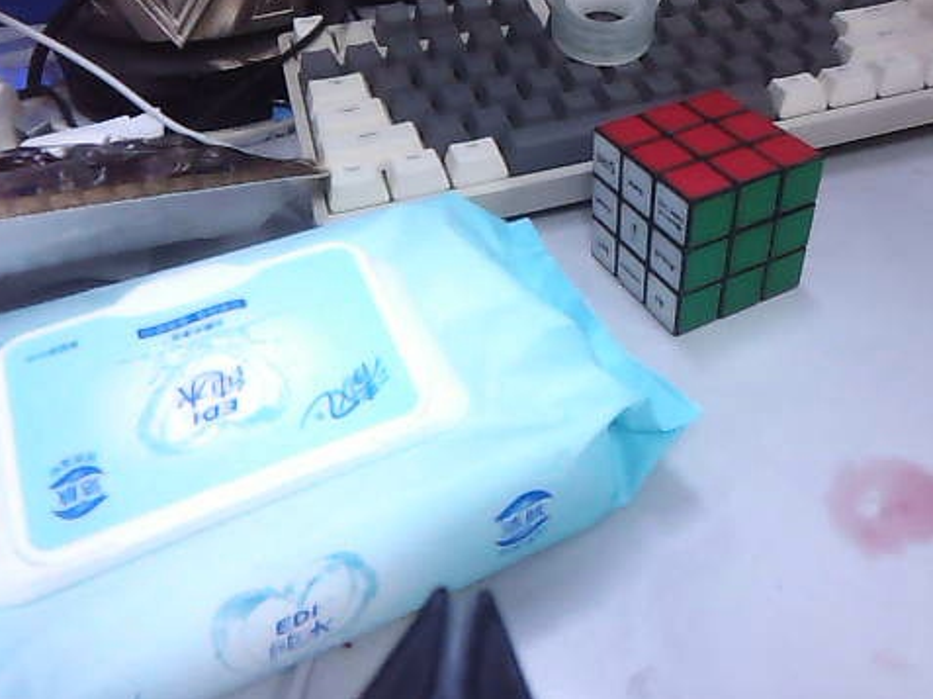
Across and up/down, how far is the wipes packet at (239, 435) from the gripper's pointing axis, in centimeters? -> left: 6 cm, down: 6 cm
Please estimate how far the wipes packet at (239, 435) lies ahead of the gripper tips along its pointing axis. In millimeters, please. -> 94 mm
